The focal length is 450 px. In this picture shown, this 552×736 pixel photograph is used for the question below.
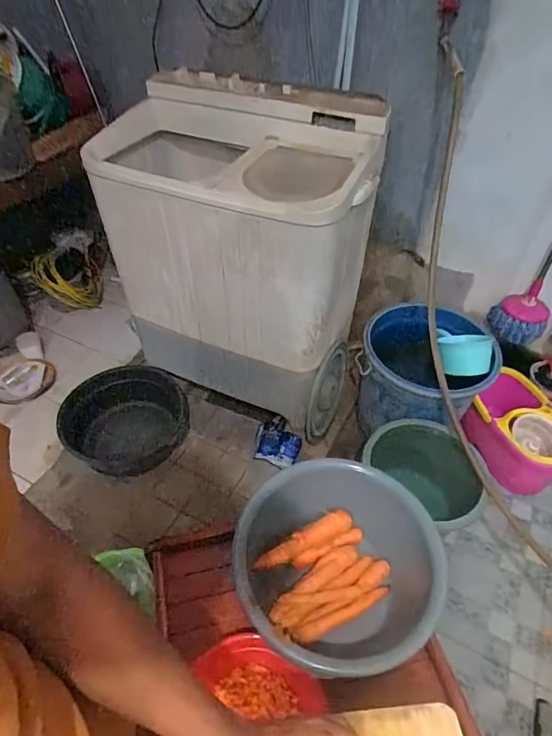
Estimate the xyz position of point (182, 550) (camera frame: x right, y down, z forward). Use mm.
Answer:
(-165, 322, 795)

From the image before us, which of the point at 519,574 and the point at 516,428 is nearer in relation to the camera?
the point at 519,574

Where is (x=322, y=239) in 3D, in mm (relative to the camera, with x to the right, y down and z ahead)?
(109, -301, 1056)

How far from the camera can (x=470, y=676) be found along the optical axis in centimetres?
120.1

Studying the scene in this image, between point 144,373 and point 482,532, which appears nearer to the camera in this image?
point 482,532

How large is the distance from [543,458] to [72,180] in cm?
197.5

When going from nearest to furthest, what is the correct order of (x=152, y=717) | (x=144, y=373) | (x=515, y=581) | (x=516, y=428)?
(x=152, y=717) → (x=515, y=581) → (x=516, y=428) → (x=144, y=373)

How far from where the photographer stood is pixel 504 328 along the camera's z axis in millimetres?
1692

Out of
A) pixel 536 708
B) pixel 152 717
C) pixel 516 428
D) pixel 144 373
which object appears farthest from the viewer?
pixel 144 373

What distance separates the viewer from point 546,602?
52.68 inches

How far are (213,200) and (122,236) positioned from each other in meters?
0.387

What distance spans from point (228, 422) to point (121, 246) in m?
0.745

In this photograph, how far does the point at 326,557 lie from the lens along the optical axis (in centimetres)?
75.9

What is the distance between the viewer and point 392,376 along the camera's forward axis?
58.49 inches

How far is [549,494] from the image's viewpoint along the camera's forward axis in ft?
5.206

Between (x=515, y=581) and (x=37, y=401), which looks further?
(x=37, y=401)

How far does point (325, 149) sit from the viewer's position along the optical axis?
118.7cm

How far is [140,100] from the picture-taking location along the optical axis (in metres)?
1.382

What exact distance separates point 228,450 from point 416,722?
123.0 centimetres

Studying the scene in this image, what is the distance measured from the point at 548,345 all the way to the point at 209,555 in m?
1.559

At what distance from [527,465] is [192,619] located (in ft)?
3.908

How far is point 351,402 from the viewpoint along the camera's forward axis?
160.6cm

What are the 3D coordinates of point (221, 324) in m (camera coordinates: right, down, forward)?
(-0.162, -0.128, 1.340)
